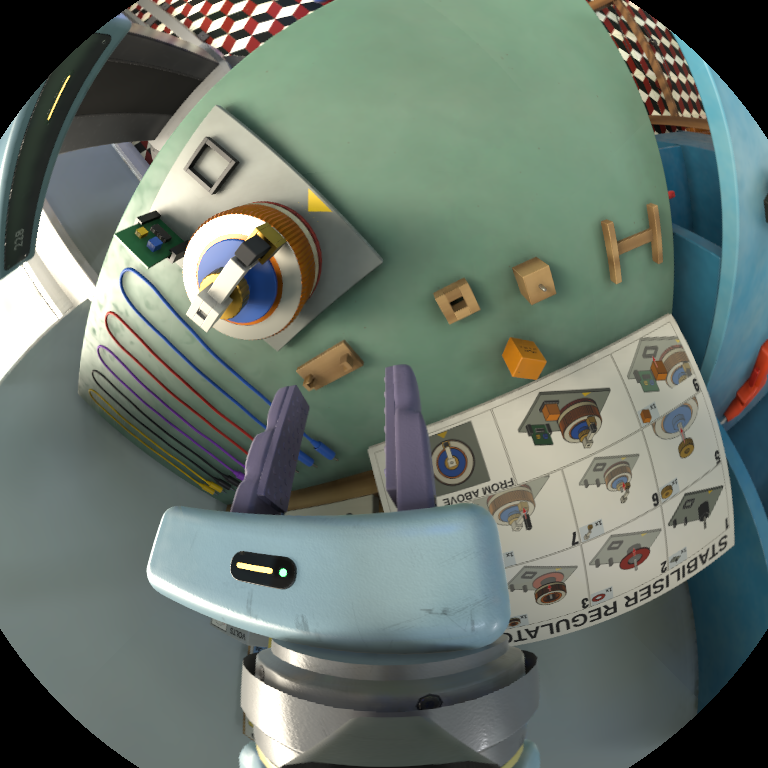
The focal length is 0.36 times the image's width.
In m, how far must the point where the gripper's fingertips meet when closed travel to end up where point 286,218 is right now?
0.12

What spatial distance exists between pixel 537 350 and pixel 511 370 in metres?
0.03

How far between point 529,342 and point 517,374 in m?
0.04

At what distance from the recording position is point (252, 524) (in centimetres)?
5.8

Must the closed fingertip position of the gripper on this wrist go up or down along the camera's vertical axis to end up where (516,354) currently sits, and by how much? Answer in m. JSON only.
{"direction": "up", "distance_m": 0.024}

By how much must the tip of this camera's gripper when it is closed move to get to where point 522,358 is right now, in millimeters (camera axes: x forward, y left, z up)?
(89, -113, 20)

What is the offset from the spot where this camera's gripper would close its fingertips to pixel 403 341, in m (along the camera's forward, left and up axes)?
(0.120, -0.015, 0.036)

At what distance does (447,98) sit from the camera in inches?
4.11

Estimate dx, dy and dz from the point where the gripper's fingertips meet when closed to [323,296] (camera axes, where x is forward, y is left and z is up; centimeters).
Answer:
(8.0, 4.8, 6.6)

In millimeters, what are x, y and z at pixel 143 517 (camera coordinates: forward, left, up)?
(367, 501, -278)

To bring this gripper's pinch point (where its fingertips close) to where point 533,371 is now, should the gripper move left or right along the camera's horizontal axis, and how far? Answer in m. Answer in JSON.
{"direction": "right", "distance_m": 0.130}

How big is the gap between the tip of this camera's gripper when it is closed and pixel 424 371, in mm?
147

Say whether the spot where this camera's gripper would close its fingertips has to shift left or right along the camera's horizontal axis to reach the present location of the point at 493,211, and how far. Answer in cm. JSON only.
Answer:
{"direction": "right", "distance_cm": 7.7}

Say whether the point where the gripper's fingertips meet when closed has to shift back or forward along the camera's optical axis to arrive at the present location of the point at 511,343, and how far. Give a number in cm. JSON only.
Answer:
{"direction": "forward", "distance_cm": 10.7}

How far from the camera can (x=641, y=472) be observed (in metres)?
0.18

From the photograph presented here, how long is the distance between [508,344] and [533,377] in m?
0.04

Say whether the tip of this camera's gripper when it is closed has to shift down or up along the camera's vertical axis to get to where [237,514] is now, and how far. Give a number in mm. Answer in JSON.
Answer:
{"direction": "down", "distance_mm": 38}

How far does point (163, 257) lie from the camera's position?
0.450 ft

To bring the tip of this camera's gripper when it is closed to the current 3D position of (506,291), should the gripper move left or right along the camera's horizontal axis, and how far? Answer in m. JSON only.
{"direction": "right", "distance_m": 0.099}

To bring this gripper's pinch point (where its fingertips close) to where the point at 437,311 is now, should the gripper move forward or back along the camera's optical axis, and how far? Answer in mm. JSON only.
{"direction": "forward", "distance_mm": 99}
